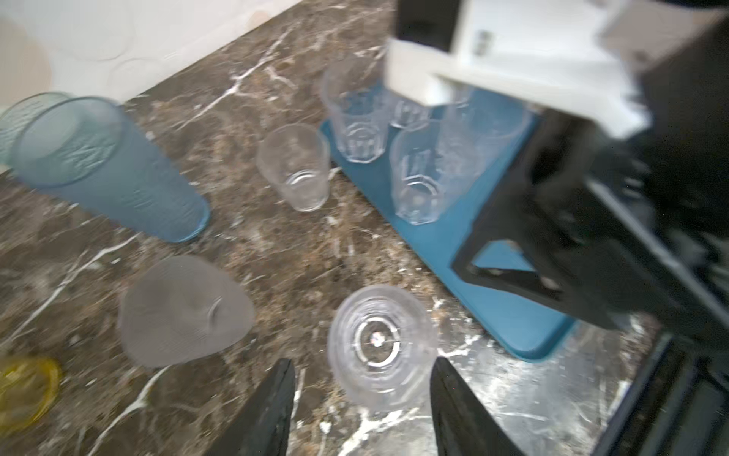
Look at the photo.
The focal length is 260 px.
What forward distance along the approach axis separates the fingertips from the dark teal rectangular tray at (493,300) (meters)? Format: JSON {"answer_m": 0.159}
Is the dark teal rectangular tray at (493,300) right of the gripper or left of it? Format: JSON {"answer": "right"}
